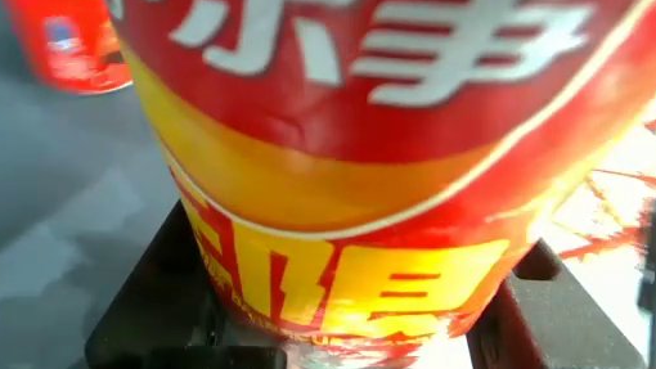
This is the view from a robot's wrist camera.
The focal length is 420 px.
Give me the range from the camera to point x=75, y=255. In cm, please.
18.2 cm or so.
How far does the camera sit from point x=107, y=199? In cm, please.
20.1 cm or so.
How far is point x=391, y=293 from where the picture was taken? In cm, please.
Depth: 6.5 cm.
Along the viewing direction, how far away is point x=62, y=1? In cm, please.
Estimated at 18.3 cm.
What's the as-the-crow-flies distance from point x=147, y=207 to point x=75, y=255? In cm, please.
Just about 3.8 cm.
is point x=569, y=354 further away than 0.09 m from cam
no
